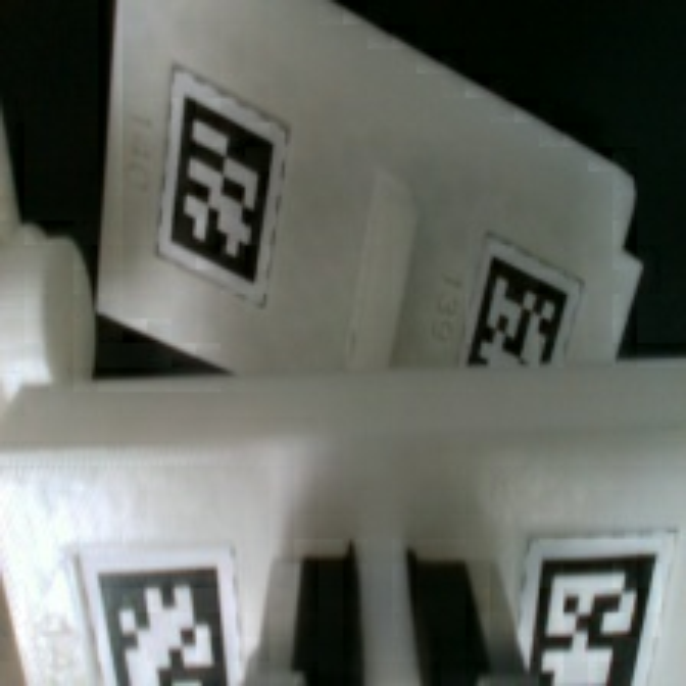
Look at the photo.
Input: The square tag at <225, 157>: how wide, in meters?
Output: 0.026 meters
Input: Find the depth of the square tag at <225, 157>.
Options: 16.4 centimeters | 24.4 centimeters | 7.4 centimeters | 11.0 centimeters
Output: 11.0 centimeters
